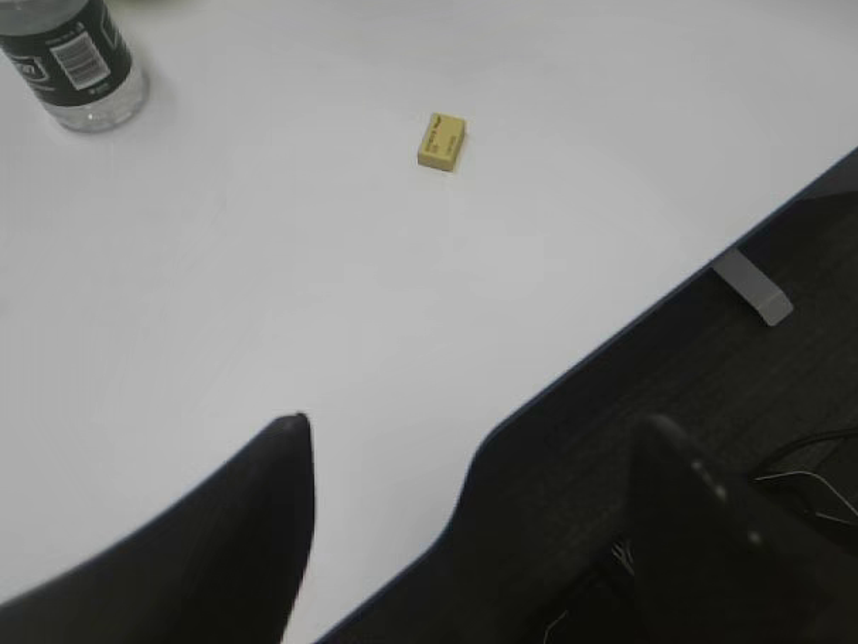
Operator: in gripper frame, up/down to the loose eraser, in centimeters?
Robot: 0.4 centimetres up
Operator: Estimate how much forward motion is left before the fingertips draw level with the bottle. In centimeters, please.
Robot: 26.4 centimetres
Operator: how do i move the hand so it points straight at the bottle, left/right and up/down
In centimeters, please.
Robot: 19.6 centimetres to the left; 5.8 centimetres up
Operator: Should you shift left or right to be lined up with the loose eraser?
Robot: Left
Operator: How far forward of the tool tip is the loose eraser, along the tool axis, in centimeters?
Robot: 30.2 centimetres
